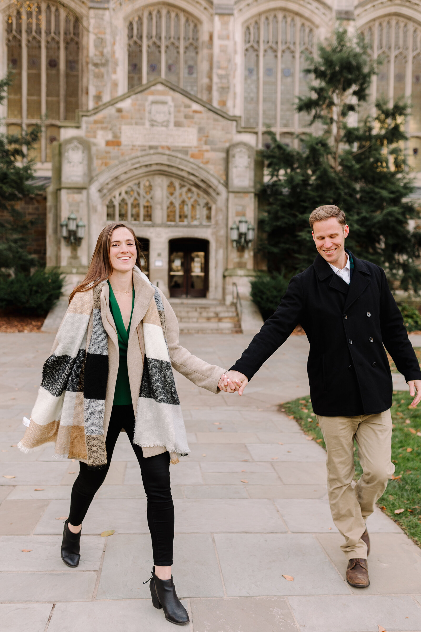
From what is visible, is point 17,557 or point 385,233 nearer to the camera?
point 17,557

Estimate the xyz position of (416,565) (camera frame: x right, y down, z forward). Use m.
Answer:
(1.14, 1.38, 2.81)

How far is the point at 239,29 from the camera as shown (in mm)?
22719

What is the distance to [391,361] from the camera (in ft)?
33.9

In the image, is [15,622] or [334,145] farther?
[334,145]

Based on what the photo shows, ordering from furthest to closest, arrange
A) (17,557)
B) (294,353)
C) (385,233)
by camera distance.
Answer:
(385,233)
(294,353)
(17,557)

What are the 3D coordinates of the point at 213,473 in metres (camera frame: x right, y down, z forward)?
(0.02, 1.31, 4.27)

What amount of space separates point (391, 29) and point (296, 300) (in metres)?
26.3

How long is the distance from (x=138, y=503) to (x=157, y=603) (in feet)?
4.16

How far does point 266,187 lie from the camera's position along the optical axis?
17625 millimetres

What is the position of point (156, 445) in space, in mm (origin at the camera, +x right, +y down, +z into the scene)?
(-247, 596, 2340)

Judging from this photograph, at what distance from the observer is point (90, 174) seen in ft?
57.6

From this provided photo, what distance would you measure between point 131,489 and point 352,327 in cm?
220

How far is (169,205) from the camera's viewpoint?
1831 cm

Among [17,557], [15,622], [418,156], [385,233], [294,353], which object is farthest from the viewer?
[418,156]

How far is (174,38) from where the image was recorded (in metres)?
23.0

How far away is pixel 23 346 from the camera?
1138 cm

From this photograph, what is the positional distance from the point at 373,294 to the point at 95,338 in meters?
1.45

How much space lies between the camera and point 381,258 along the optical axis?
16.4m

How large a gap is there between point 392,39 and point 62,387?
2684 cm

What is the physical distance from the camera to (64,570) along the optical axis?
8.82 ft

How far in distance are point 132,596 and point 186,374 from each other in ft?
3.60

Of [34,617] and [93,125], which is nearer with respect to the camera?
[34,617]
